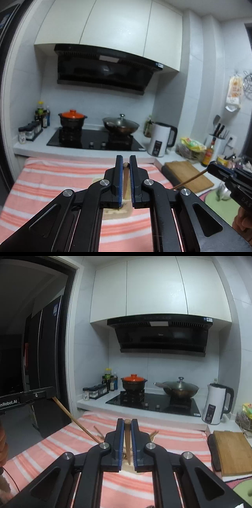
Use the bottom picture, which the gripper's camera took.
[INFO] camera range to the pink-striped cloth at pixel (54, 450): 445 mm
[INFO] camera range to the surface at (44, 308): 976 mm
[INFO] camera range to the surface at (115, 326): 1046 mm
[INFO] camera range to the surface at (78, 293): 796 mm
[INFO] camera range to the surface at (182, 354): 1120 mm
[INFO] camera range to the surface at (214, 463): 310 mm
